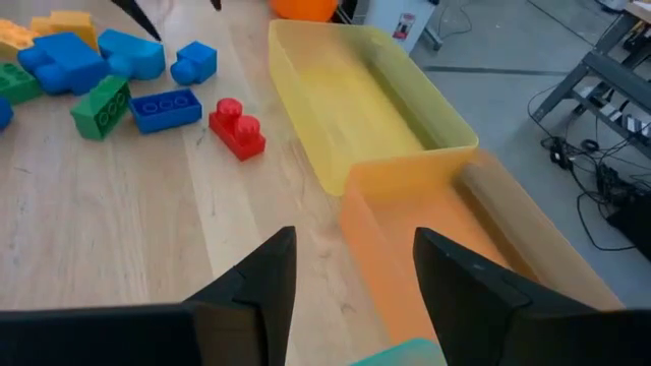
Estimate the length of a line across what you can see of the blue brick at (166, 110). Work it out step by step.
Physical size ≈ 3.8 cm
Edges: (162, 93), (170, 127)
Size in pixels = √((170 - 162)² + (127 - 93)²) = 35 px
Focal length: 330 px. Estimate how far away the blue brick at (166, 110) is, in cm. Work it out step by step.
Distance from the camera = focal length × physical size / size in pixels = 330 × 3.8 / 35 = 35.8 cm
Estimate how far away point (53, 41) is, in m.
0.34
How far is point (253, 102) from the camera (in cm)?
40.8
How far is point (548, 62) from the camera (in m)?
3.08
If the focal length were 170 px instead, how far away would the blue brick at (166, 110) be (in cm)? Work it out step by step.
Distance from the camera = focal length × physical size / size in pixels = 170 × 3.8 / 35 = 18.5 cm
